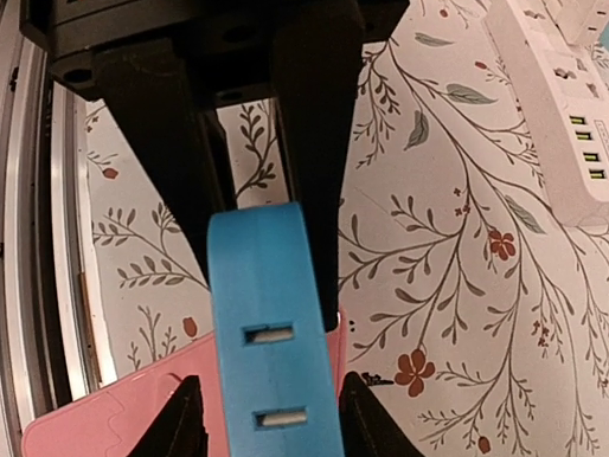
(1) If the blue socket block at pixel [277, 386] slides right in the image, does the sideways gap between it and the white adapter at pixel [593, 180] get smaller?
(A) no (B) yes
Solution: B
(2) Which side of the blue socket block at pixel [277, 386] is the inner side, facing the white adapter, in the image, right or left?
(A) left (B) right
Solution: B
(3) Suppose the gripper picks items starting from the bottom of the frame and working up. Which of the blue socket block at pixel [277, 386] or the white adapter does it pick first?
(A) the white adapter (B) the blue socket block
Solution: B
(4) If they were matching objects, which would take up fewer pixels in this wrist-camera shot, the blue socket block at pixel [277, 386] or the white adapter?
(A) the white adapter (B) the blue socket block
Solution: A
